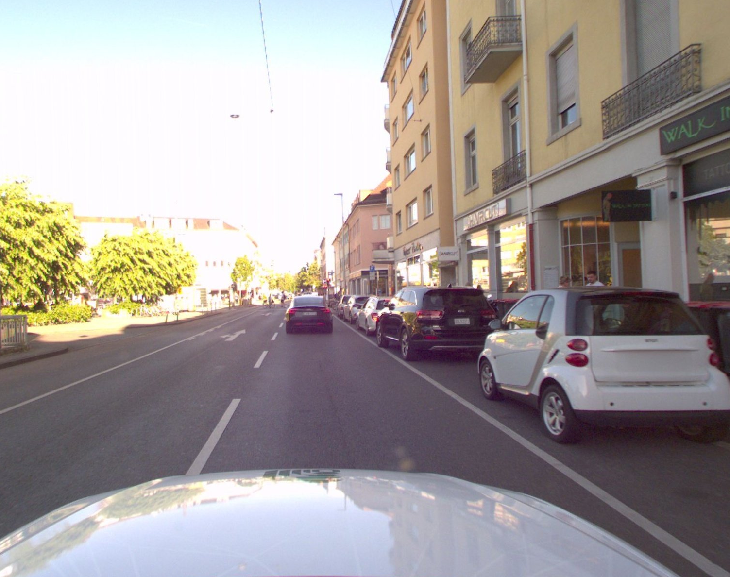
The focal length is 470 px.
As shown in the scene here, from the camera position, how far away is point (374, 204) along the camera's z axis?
2074 inches

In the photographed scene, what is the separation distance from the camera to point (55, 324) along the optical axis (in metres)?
25.2

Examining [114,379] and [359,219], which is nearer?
[114,379]

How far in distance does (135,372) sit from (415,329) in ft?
19.5

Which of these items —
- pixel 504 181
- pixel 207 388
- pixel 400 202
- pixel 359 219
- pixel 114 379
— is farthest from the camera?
pixel 359 219

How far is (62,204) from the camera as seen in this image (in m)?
25.0

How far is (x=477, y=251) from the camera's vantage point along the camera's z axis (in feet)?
64.4

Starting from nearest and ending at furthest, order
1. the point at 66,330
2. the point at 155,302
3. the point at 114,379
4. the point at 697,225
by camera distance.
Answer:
the point at 114,379 < the point at 697,225 < the point at 66,330 < the point at 155,302

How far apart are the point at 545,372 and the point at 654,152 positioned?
22.6 ft

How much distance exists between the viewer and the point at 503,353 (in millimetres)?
6336

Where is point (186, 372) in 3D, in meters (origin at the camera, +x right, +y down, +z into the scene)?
(-3.56, 1.63, 8.85)

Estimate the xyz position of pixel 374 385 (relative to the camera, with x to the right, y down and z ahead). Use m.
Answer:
(0.09, 1.57, 7.83)

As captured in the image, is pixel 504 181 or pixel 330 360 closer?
pixel 330 360

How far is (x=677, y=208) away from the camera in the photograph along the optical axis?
31.6 ft

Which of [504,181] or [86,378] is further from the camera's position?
[504,181]

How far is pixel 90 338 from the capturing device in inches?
714

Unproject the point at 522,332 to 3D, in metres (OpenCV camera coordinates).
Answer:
(1.80, 0.52, 5.92)

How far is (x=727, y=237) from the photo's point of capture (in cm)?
1152

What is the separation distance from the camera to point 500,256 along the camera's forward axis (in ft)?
58.6

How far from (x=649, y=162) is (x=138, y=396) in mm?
10297

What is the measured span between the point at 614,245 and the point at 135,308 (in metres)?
30.6

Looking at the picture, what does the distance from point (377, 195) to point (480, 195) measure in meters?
36.5

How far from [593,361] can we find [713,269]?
641 centimetres
